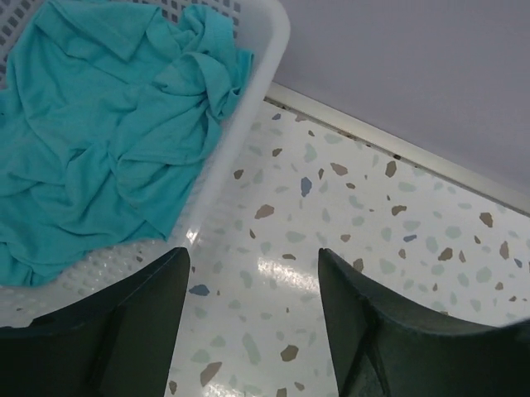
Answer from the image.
How far across, left or right, is the turquoise cloth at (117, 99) from the jaws?

left by 14 cm

So if I just push forward from here, do I pass within 3 cm of the white basket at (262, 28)?

yes

How far ahead along the tool axis is the white basket from the TCP?

22 cm

